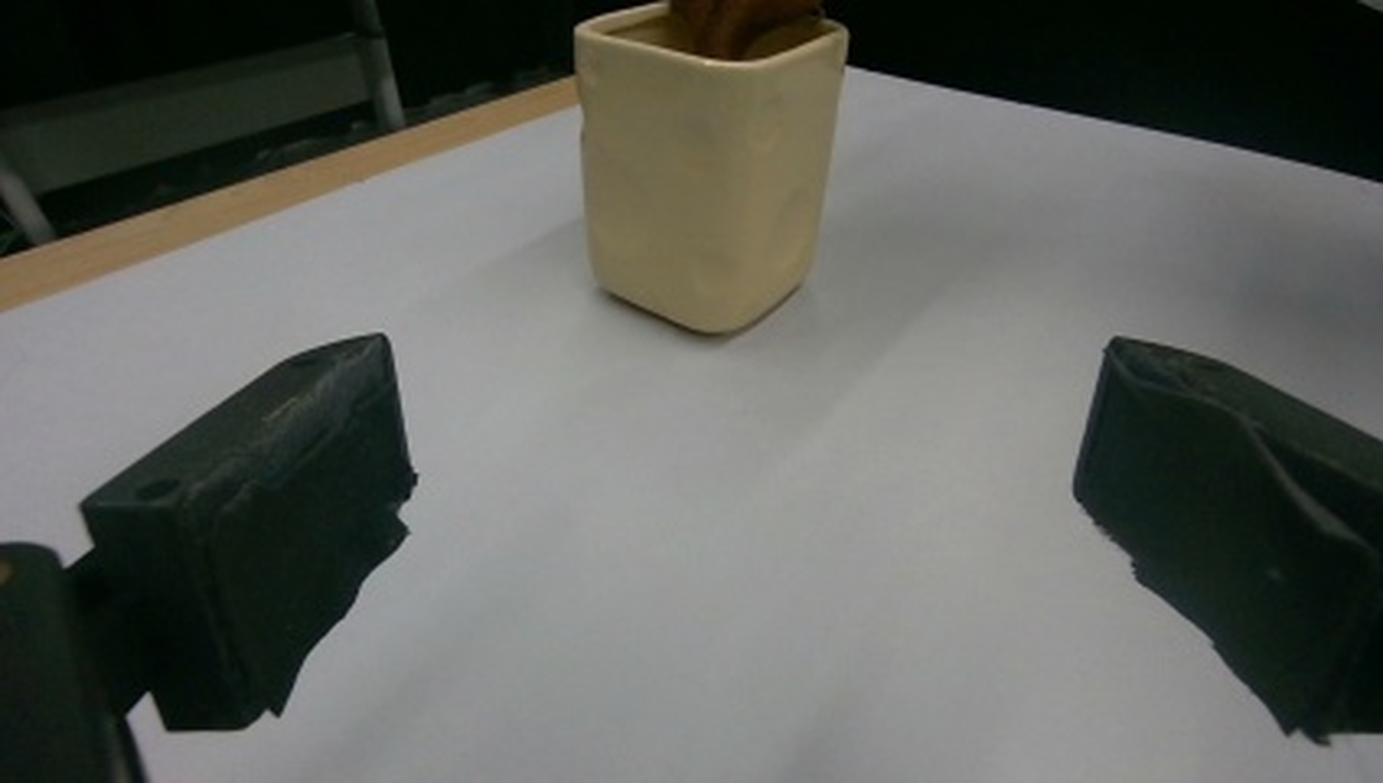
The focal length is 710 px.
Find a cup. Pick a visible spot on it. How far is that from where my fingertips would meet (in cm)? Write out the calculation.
Where the fingertips would meet: pixel (755, 404), depth ~ 11.2 cm
Cup: pixel (706, 161), depth ~ 24.3 cm
Forward = object depth - fingertip depth = 24.3 - 11.2 = 13.1 cm
Right of the fingertips ~ -0.5 cm
Down from the fingertips ~ -8.1 cm
Straight-line distance = sqrt(forward**2 + right**2 + down**2) = sqrt(13.1**2 + (-0.5)**2 + (-8.1)**2) = 15.4 cm
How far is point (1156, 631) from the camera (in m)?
0.199
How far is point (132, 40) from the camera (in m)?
1.288
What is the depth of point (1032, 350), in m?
0.300
